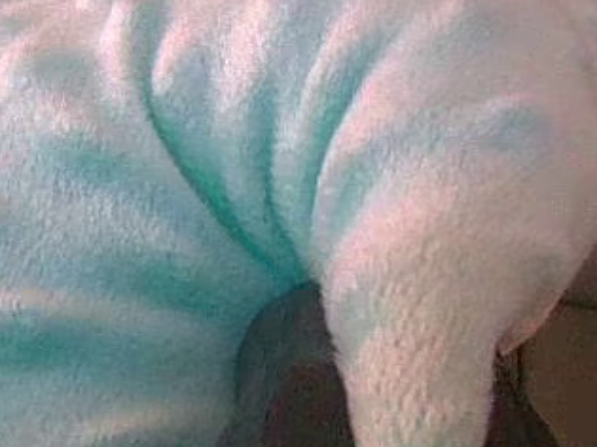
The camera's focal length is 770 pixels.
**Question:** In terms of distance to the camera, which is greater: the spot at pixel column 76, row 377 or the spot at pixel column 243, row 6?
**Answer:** the spot at pixel column 243, row 6

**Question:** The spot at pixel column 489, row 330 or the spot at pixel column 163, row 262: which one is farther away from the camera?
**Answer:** the spot at pixel column 163, row 262

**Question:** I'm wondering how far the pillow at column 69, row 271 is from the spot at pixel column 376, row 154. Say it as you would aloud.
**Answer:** four centimetres

